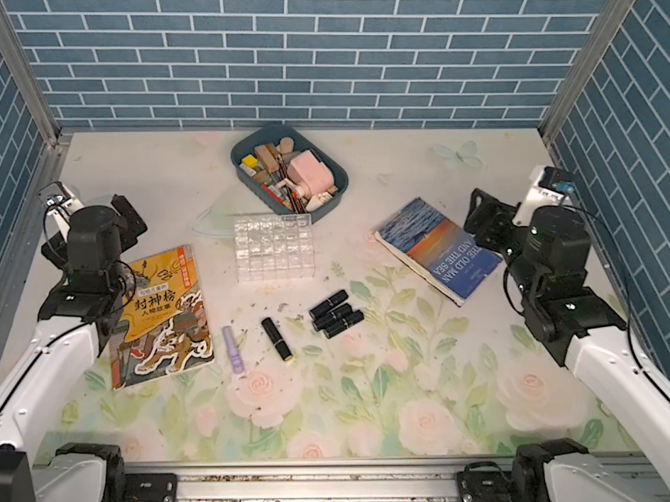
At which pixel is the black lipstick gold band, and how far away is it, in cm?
(284, 349), 89.7 cm
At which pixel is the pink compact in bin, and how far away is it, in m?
(305, 169), 1.068 m
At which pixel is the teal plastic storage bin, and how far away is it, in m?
(282, 166), 1.117 m
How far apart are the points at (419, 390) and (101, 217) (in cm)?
58.1
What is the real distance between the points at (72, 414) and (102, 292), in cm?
32.8
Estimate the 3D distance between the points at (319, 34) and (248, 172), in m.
0.324
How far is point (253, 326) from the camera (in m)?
0.926
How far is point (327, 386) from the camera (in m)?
0.863
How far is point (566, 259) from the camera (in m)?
0.599
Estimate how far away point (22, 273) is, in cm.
99.8
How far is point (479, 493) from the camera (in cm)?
75.5
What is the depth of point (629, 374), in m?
0.517
